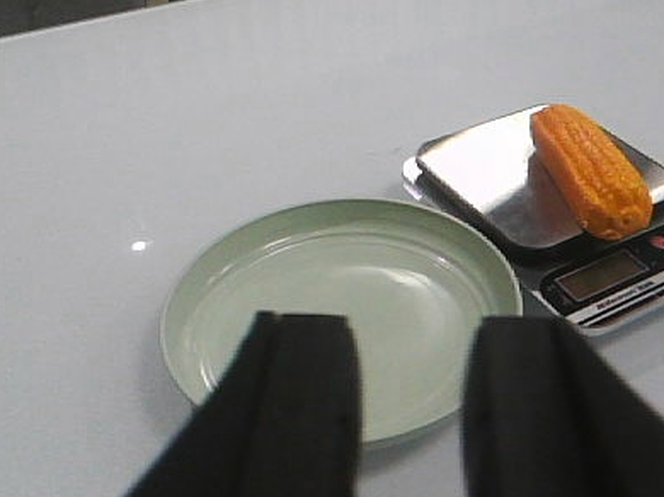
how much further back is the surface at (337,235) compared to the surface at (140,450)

Looks like 10.5cm.

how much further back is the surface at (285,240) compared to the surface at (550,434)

Looks like 44.6cm.

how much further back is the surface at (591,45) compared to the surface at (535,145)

Looks like 24.1cm.

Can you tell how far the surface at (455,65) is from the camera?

75.5cm, roughly.

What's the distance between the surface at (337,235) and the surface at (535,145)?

~14.1cm

